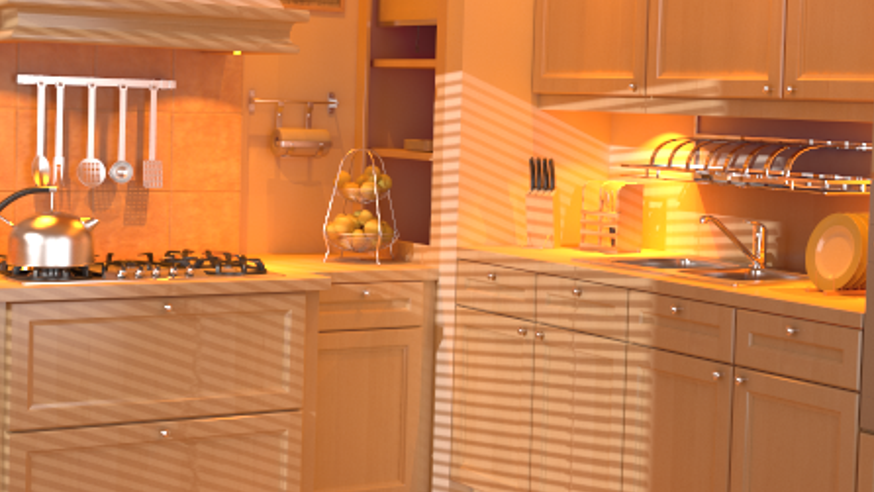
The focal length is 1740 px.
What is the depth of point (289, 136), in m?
5.855
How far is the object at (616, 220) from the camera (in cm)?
557.4
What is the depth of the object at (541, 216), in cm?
561.1
